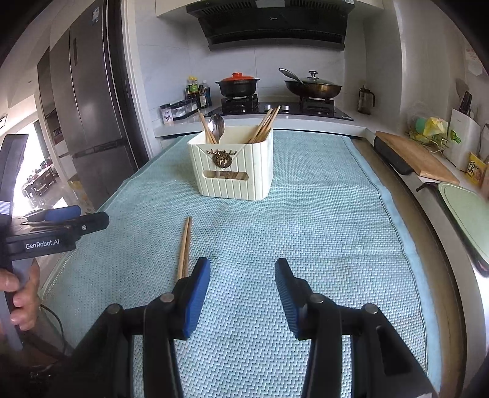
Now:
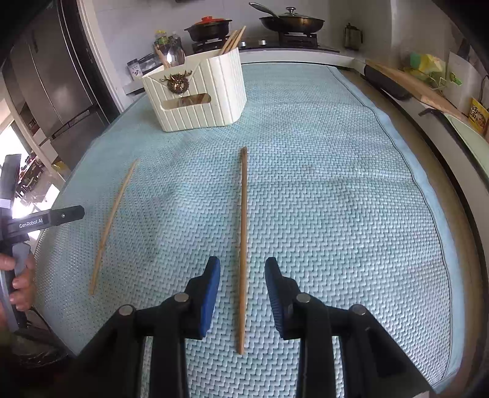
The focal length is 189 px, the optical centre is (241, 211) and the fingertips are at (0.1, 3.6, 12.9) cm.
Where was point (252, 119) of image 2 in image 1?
[278, 197]
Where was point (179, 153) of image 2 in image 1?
[218, 221]
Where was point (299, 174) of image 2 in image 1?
[313, 252]
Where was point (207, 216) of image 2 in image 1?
[243, 280]
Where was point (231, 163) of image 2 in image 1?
[262, 238]
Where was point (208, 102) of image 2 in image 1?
[245, 179]
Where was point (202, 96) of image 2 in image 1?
[241, 173]
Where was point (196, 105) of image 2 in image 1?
[234, 180]
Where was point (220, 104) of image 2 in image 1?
[255, 184]
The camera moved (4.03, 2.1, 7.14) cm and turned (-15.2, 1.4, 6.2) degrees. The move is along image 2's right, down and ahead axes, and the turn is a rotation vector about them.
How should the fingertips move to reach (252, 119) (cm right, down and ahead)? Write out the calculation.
Same point in image 1: (278, 197)
Lens distortion: too large to triangulate
Depth by eye ≈ 30.2 cm
Right of the camera ≈ 1.9 cm
Down from the camera ≈ -16.1 cm
From the fingertips = (right, down, depth) - fingertips = (1.9, -16.1, 30.2) - (0.1, 3.6, 12.9) = (1.8, -19.7, 17.3) cm
If I closed now, would that point be between the fingertips? no
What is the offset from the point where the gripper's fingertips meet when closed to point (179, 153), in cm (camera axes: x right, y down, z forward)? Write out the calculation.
Same point in image 1: (218, 221)
Lens distortion: too large to triangulate
Depth by eye ≈ 26.8 cm
Right of the camera ≈ -9.5 cm
Down from the camera ≈ -9.0 cm
From the fingertips = (right, down, depth) - fingertips = (-9.5, -9.0, 26.8) - (0.1, 3.6, 12.9) = (-9.6, -12.6, 13.9) cm
If I closed now, would that point be between the fingertips? no
